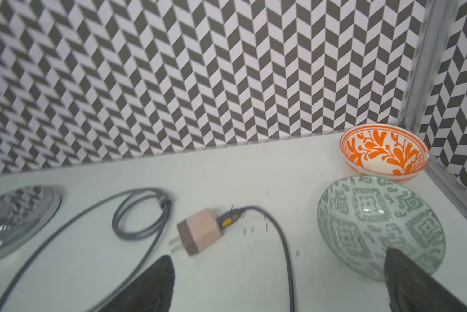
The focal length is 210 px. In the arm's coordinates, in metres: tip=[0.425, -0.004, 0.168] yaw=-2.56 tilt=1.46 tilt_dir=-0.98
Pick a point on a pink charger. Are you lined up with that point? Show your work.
Pink charger: at (201, 231)
Going straight down, the gripper lands: below the image
Gap right in the image ≈ -0.093 m
Gap up in the image ≈ 0.113 m
Image right, in the arm's axes = (cos(yaw), sin(yaw)) = (cos(-2.56), sin(-2.56)) = (-0.836, -0.549)
Image up, in the arm's axes = (-sin(yaw), cos(yaw)) = (0.549, -0.836)
Move = gap right * image right + gap up * image up = -0.093 * (-0.836, -0.549) + 0.113 * (0.549, -0.836) = (0.140, -0.043) m
Target = tip + move = (0.425, -0.004) + (0.140, -0.043) = (0.565, -0.047) m
Length of the move = sqrt(0.140^2 + (-0.043)^2) = 0.146 m
Lined up (within 0.02 m)? 0.146 >= 0.02, so no
